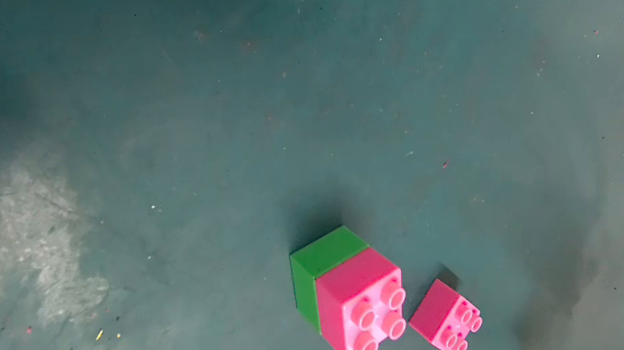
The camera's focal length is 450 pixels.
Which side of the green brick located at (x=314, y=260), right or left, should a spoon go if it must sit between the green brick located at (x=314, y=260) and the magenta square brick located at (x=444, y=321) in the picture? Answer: Right.
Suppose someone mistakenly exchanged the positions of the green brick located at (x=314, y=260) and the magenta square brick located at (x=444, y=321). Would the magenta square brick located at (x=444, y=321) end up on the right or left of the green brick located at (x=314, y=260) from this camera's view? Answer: Left.
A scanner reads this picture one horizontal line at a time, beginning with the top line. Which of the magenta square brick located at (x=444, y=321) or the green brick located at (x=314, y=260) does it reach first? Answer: The green brick.
